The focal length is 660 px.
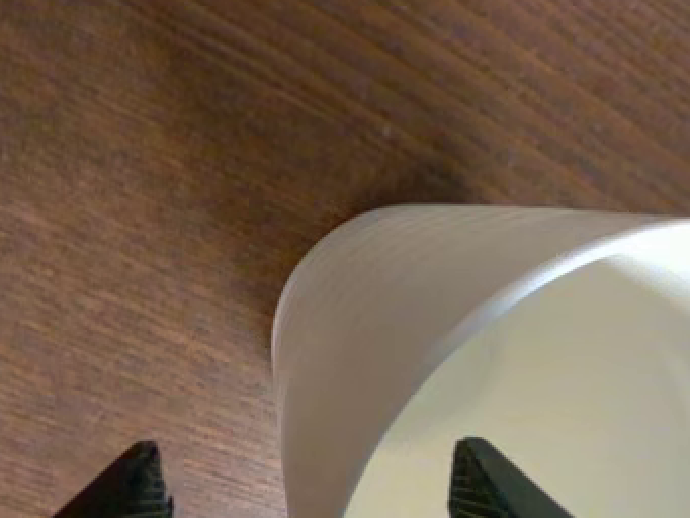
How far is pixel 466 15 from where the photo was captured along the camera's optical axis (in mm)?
145

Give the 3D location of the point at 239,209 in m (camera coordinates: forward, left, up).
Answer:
(0.138, 0.022, 0.011)

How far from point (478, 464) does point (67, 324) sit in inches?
3.50

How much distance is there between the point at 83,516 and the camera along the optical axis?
0.07 meters

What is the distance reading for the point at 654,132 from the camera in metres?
0.16

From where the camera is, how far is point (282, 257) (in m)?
0.14

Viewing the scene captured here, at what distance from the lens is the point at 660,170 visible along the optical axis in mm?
166

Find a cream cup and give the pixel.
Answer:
(618, 405)

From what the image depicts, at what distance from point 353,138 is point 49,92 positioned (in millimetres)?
62

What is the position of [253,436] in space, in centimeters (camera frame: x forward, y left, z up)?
(14.8, 2.1, -4.0)

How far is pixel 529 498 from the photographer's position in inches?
2.95

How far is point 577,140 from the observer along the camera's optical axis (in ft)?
0.52

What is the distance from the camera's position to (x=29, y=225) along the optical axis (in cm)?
12.7

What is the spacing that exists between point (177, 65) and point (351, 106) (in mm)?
37

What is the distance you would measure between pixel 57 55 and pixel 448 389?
0.361 feet
